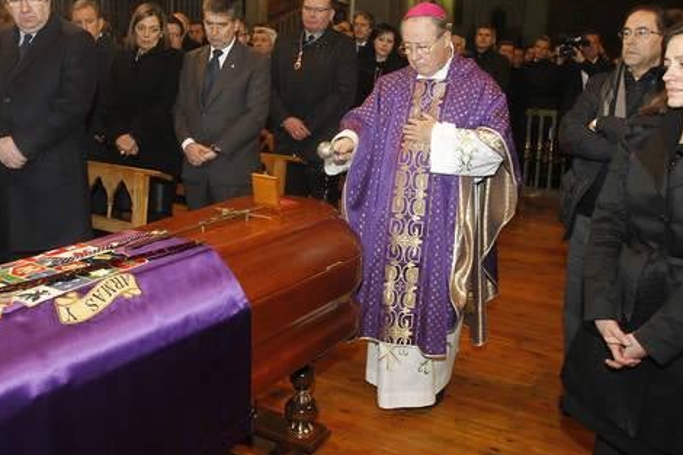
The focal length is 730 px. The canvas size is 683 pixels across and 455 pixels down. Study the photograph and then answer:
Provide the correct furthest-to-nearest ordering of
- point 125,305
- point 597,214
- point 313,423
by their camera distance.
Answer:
point 313,423
point 597,214
point 125,305

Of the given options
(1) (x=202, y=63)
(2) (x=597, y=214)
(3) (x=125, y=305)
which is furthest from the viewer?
(1) (x=202, y=63)

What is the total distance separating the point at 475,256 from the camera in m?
3.31

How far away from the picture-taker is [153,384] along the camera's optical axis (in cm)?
181

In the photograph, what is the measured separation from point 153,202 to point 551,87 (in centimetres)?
575

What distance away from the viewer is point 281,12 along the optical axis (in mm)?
9742

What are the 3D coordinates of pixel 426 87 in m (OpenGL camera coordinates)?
(0.39, 0.64, -3.33)

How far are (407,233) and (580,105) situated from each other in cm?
97

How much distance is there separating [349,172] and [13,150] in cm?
150

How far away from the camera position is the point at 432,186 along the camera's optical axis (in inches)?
129

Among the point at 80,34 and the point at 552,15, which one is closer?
the point at 80,34

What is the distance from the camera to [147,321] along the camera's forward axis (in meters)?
1.80

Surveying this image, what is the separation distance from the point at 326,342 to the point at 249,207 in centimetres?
59

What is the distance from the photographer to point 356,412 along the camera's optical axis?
11.2ft

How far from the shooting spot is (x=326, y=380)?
3722 mm

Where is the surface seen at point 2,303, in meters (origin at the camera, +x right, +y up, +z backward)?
(-0.76, -0.17, -1.64)

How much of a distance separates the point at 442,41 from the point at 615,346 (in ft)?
5.47

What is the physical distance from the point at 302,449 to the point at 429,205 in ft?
3.80

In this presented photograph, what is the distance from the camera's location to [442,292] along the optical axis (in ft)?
10.8

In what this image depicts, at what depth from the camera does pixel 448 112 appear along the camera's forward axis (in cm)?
325

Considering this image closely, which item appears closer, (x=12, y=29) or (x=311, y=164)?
(x=12, y=29)

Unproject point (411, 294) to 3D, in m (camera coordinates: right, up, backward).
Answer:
(0.31, -0.29, -3.32)

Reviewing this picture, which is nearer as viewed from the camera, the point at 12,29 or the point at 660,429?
the point at 660,429
